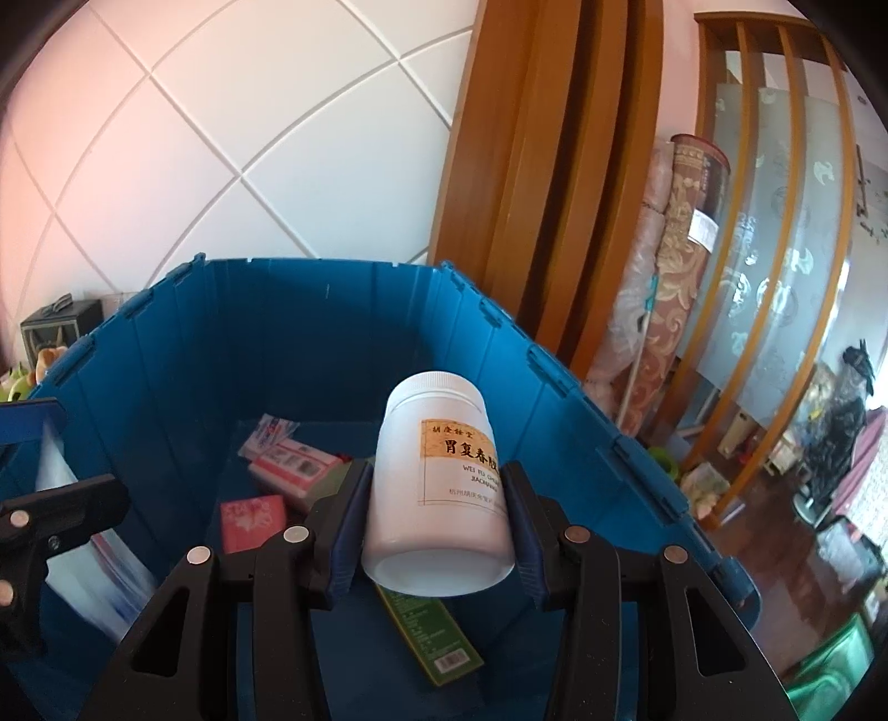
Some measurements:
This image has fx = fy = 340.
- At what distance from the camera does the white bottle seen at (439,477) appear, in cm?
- 9.3cm
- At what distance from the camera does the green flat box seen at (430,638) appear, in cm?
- 26.1cm
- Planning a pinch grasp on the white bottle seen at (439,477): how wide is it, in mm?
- 40mm
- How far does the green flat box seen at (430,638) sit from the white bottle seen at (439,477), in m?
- 0.280m
